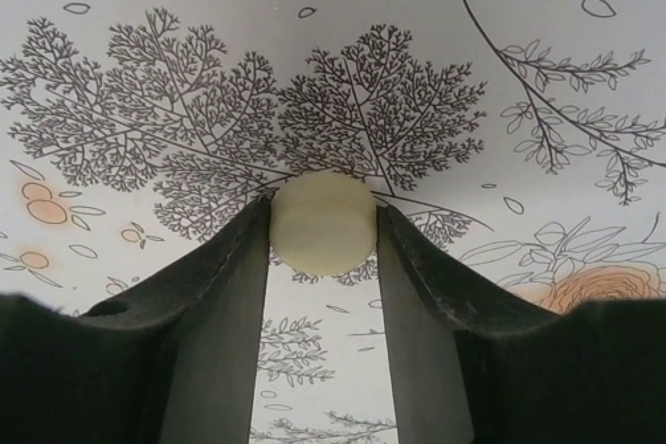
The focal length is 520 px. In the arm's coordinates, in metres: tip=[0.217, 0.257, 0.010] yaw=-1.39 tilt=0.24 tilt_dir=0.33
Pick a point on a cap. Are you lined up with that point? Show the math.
Cap: pixel (323, 224)
Going straight down, the gripper lands at: (322, 213)
Error right in the image ≈ 0.001 m
Error up in the image ≈ 0.007 m (measured in the arm's xy plane; from this camera angle, the point appears below the landing spot)
Image right, in the arm's axes = (cos(yaw), sin(yaw)) = (cos(-1.39), sin(-1.39)) = (0.180, -0.984)
Image up, in the arm's axes = (-sin(yaw), cos(yaw)) = (0.984, 0.180)
Move = error right × image right + error up × image up = 0.001 × (0.180, -0.984) + 0.007 × (0.984, 0.180) = (0.007, 0.000) m
Target = tip + move = (0.217, 0.257) + (0.007, 0.000) = (0.224, 0.257) m
Length of the move = √(0.007² + 0.000²) = 0.007 m
Lined up (within 0.02 m)? 0.007 < 0.02, so yes
